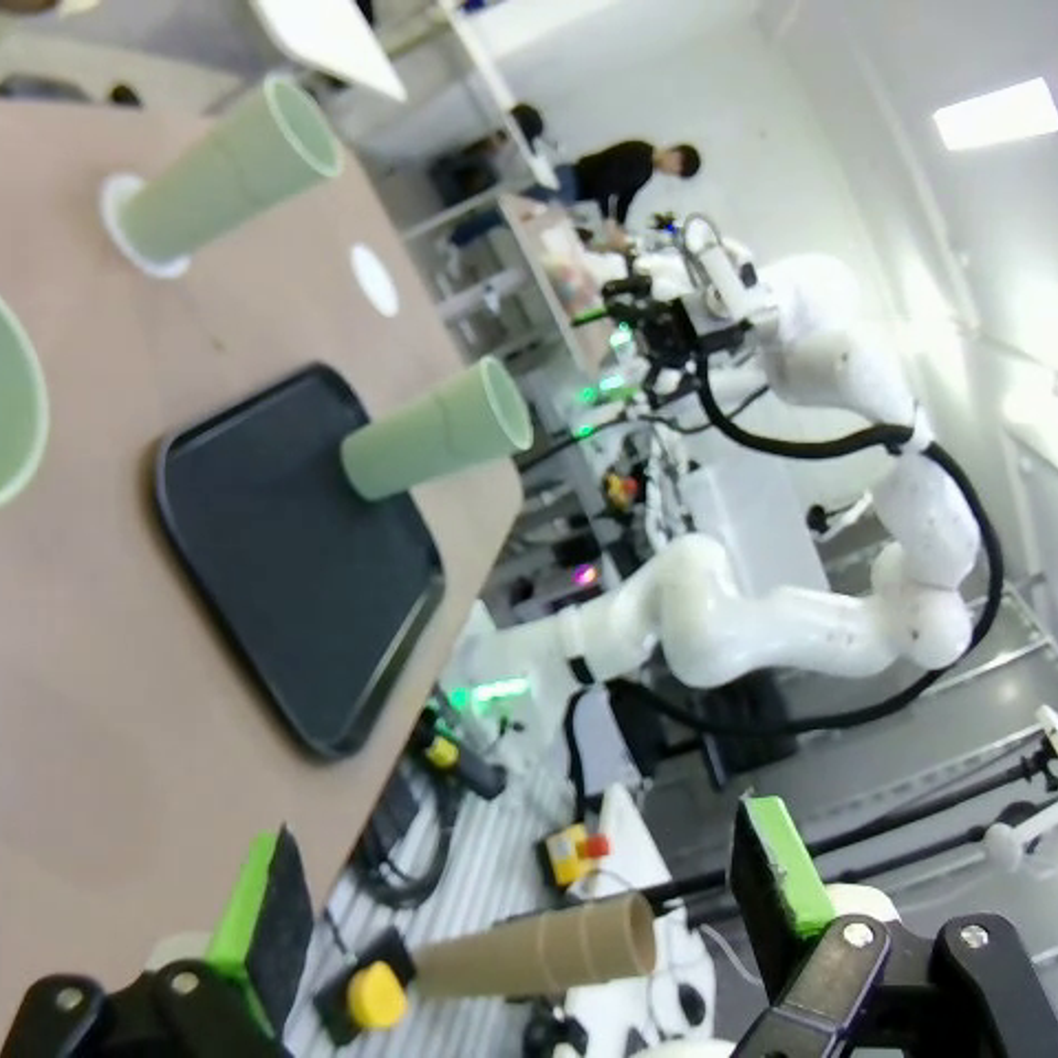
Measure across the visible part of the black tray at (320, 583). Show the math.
Real span ≈ 26.0 cm
Opposite edges: (231, 407), (384, 698)
Span in pixels = √((384 − 231)² + (698 − 407)²) = 329 px
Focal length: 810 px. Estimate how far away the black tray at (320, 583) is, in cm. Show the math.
Distance from the camera = focal length × real span / span in pixels = 810 × 26.0 / 329 = 64.0 cm
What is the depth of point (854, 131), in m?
3.696
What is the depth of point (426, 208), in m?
4.350
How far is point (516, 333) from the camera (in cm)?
277.5
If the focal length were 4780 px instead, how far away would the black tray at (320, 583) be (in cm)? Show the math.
Distance from the camera = focal length × real span / span in pixels = 4780 × 26.0 / 329 = 377.8 cm
